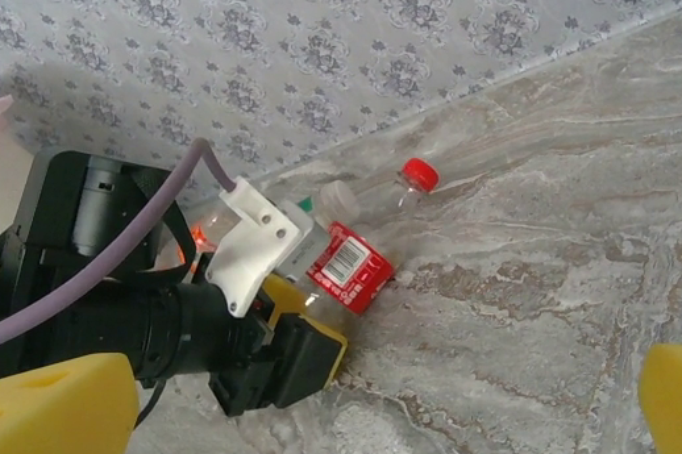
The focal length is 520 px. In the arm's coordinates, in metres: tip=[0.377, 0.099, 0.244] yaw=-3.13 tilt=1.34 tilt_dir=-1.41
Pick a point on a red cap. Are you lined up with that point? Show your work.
Red cap: pixel (418, 175)
Where the gripper would land if it went straight down: below the image
Offset right in the image: about -0.075 m
Offset up in the image: about 0.275 m
Image right, in the arm's axes = (cos(yaw), sin(yaw)) = (cos(-3.13), sin(-3.13)) = (-1.000, -0.012)
Image up, in the arm's axes = (-sin(yaw), cos(yaw)) = (0.012, -1.000)
Move = offset right * image right + offset up * image up = -0.075 * (-1.000, -0.012) + 0.275 * (0.012, -1.000) = (0.078, -0.274) m
Goal = tip + move = (0.377, 0.099) + (0.078, -0.274) = (0.455, -0.175) m
Length of the move = sqrt(0.078^2 + (-0.274)^2) = 0.285 m
Lined up (within 0.02 m)? 0.285 >= 0.02, so no
